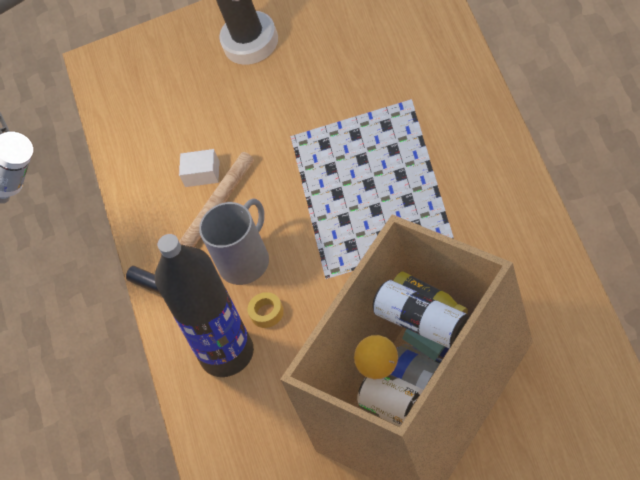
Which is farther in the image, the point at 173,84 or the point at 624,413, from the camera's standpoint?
the point at 173,84

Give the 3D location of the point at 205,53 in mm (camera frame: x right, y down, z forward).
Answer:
(-200, -325, 3154)

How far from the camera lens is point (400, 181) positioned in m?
2.906

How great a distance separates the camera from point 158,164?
3040 millimetres

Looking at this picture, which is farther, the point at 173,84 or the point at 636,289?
the point at 636,289

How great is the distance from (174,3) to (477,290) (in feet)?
6.075

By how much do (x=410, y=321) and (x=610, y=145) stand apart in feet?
4.475

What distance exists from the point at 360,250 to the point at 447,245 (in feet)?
1.028

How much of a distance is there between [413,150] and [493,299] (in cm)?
49.9

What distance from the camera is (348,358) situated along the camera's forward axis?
2626 mm

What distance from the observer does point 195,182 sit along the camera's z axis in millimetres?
2988

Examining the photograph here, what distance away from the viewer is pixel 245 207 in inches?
110.60

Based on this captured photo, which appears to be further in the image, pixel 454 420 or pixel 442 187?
pixel 442 187

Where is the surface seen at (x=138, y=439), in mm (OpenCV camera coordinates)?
(-364, 400, 3627)

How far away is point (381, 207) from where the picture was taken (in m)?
2.886

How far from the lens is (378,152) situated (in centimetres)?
294.9

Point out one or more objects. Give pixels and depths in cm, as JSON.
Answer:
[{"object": "bottle", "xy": [202, 308], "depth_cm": 262.0}, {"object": "block", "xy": [199, 168], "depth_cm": 296.9}]

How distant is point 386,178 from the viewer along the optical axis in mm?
2916
